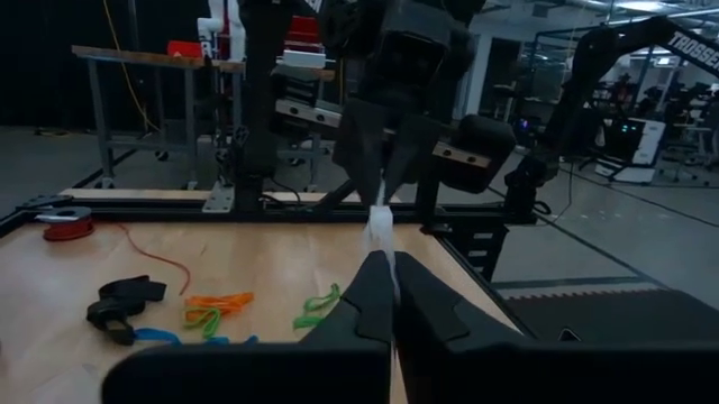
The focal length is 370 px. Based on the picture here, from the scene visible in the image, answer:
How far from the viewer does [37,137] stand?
367.0 centimetres

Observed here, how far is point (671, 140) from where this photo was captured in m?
4.108

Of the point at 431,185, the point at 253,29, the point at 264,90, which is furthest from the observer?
the point at 431,185

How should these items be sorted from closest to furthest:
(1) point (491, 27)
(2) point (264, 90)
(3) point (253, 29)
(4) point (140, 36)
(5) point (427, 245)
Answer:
(3) point (253, 29) → (2) point (264, 90) → (5) point (427, 245) → (4) point (140, 36) → (1) point (491, 27)

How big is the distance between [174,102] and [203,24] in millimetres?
1182

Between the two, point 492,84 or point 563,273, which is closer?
point 563,273

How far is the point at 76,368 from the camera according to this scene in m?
0.344

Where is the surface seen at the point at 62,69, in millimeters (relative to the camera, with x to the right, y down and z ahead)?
(-2919, -1330, 3509)

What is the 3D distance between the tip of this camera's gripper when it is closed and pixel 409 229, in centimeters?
64.0

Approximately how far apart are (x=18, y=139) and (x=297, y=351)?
15.996 ft

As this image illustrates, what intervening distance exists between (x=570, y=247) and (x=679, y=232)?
1213 mm

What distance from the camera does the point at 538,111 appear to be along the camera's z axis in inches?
187.37

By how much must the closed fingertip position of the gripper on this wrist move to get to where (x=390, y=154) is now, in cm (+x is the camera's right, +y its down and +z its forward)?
(1.0, -5.5, 14.9)

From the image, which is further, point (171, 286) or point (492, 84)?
point (492, 84)

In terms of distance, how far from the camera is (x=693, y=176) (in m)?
4.289

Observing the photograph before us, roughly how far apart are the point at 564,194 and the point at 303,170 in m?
2.537

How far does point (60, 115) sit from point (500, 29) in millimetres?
5119

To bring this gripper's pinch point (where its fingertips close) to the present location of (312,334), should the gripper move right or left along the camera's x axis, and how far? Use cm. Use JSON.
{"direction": "left", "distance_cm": 1.8}

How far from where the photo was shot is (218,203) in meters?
0.709

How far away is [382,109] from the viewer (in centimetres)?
25.3

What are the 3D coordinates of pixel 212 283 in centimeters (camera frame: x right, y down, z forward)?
(-20.4, 10.7, 49.8)

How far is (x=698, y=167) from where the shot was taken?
4198 mm

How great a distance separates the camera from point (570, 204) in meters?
3.209

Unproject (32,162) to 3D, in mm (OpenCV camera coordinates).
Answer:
(-2726, -356, 2976)

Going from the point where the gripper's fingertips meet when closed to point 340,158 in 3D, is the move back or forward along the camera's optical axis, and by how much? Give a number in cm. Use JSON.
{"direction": "forward", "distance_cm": 16.5}

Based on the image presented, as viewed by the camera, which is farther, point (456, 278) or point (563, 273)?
point (563, 273)

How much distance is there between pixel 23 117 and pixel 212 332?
15.199 feet
